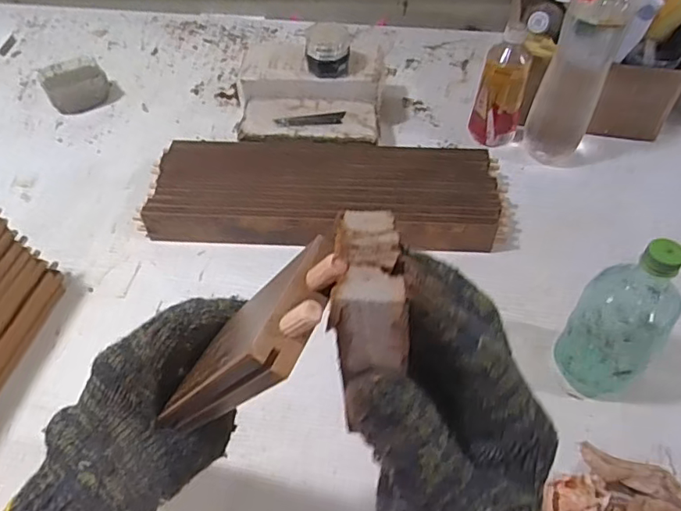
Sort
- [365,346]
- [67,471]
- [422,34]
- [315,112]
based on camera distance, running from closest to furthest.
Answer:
[365,346] → [67,471] → [315,112] → [422,34]

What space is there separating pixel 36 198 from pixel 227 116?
1.064ft

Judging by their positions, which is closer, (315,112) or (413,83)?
(315,112)

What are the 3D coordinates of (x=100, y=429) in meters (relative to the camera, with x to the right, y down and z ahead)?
(-0.111, 0.081, 0.251)

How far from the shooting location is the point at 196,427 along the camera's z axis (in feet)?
0.844

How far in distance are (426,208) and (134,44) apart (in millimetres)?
736

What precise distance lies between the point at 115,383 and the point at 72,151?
2.378ft

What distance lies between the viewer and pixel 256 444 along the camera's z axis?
55.9cm

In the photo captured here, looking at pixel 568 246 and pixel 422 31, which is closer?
pixel 568 246

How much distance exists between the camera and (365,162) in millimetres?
762

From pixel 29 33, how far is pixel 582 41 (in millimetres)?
1051

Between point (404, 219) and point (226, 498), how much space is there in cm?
38.8

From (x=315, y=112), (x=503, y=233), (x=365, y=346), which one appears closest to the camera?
(x=365, y=346)

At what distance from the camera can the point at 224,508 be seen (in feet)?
1.709

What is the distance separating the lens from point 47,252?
71.1 centimetres

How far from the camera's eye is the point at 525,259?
0.720 meters

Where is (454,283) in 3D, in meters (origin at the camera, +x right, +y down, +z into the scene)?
(0.046, 0.011, 0.219)

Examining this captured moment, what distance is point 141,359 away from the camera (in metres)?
0.261

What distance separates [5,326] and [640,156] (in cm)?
92.3

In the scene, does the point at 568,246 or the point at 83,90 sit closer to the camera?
the point at 568,246

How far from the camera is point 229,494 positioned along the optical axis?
1.733 ft

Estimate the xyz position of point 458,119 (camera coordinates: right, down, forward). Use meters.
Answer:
(0.199, -0.231, 0.919)

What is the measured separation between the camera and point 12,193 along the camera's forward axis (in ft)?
2.626
